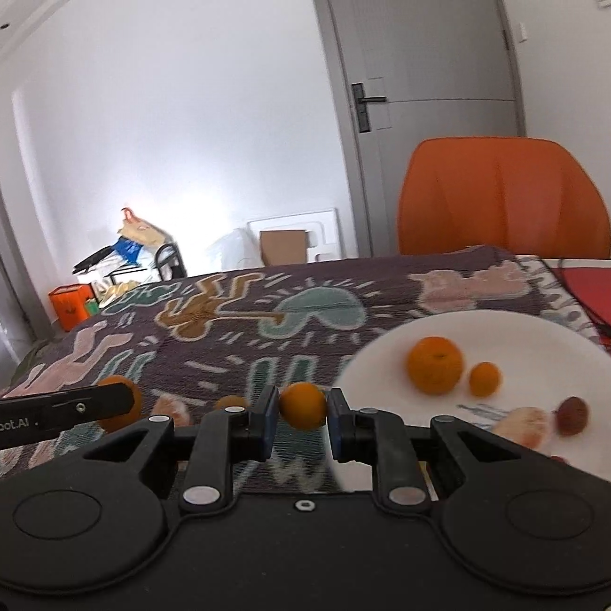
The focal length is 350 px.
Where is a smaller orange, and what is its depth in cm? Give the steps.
Location: (302, 405)
Edge pixels: (302, 381), (302, 430)
Apparent size = 430 − 381 = 49 px
Actual size ≈ 1.8 cm
Depth = focal length × actual size / apparent size = 350 × 1.8 / 49 = 12.9 cm
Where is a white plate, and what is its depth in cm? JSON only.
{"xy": [530, 329], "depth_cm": 23.4}
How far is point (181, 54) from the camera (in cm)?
137.0
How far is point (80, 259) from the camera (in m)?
2.14
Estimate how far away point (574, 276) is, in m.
0.35
